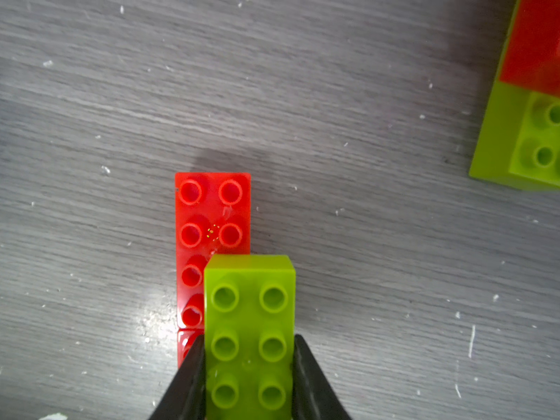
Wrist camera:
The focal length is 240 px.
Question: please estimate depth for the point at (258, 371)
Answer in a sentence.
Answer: The point at (258, 371) sits 7.8 centimeters from the camera.

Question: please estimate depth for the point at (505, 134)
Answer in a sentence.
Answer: The point at (505, 134) sits 11.7 centimeters from the camera.

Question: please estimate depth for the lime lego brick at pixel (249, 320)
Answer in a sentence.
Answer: The lime lego brick at pixel (249, 320) sits 7.7 centimeters from the camera.

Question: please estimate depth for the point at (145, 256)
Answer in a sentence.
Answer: The point at (145, 256) sits 10.9 centimeters from the camera.

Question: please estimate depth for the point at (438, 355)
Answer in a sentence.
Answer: The point at (438, 355) sits 13.3 centimeters from the camera.

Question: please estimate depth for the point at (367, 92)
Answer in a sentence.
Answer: The point at (367, 92) sits 11.9 centimeters from the camera.

